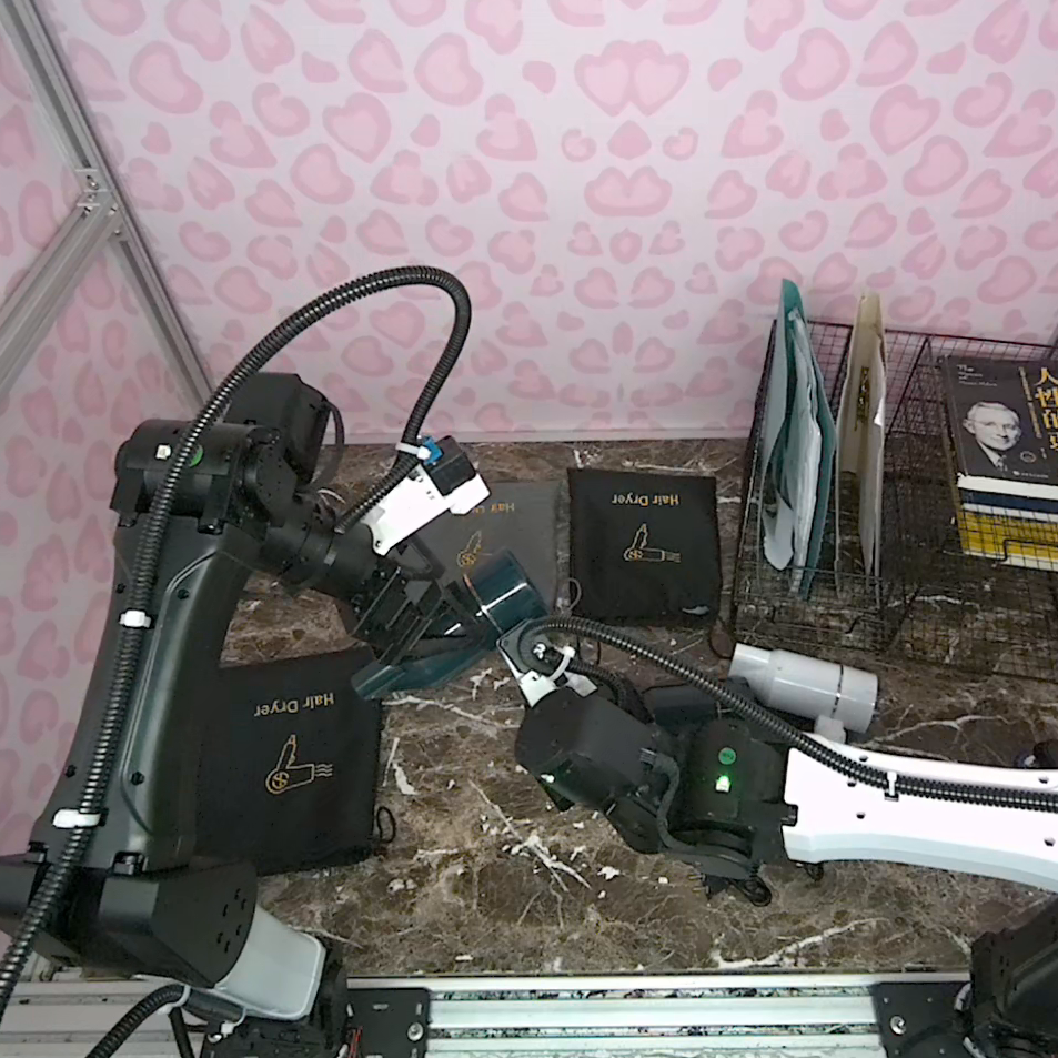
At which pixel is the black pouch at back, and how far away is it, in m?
(633, 534), 1.119 m
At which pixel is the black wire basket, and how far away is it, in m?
(1040, 472), 0.883 m
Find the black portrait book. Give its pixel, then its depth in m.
(1021, 427), 0.934 m
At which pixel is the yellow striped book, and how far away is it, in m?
(983, 516), 0.989 m
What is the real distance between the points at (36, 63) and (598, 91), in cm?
56.9
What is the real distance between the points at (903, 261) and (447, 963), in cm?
96.2
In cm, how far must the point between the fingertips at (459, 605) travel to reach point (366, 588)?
10.3
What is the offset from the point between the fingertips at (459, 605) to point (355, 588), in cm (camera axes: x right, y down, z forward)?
-6.0, -2.2, -8.7
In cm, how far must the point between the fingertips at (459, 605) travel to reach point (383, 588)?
11.1
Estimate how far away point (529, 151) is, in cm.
95.4
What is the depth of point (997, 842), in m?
0.440
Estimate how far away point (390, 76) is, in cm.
88.9
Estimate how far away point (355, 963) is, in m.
0.796
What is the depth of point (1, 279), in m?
0.816
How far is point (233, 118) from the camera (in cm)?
91.6
